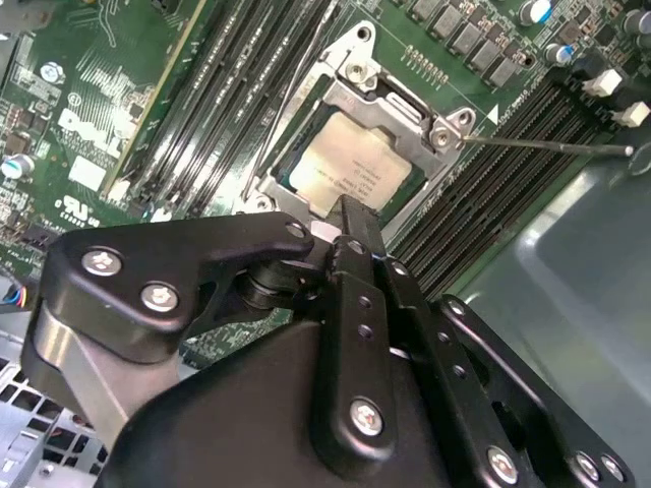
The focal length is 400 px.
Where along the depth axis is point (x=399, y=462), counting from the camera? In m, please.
Around 0.065 m.
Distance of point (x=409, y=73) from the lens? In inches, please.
Around 6.6 in.
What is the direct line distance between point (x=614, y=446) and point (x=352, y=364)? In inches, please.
Around 4.3 in.
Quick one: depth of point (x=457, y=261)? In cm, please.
Around 20.9 cm.
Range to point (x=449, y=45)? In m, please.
Around 0.162 m.
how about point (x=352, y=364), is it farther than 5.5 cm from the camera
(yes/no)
Yes.
